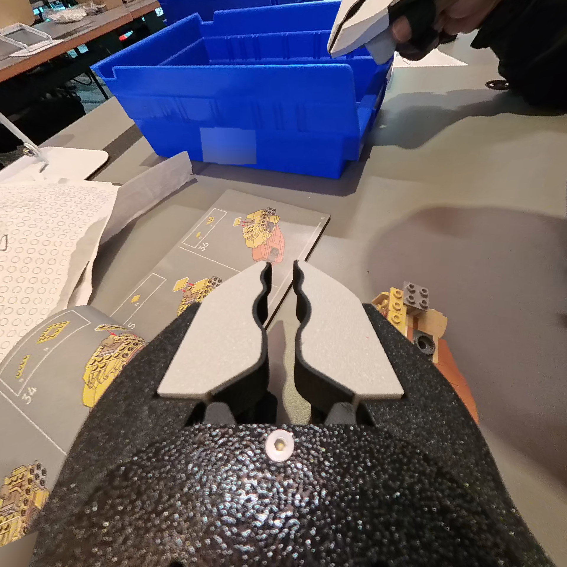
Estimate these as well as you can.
Which object, the point at x=565, y=106 or the blue bin near x=245, y=101, has more distance to the camera?
Answer: That's the point at x=565, y=106.
is the grey table near x=429, y=214 closer than 100mm to the camera
Answer: No.
Check whether the point at x=367, y=371 lies at a greater depth than the point at x=219, y=209.
Answer: No.
At what distance from the camera does the instruction booklet near x=245, y=245 appear? In mm, please.
Answer: It's about 227mm away.
If you stretched a string from the grey table near x=429, y=214 straight to the instruction booklet near x=245, y=245, how long would it be? In mm, please.
Answer: 177mm or so.
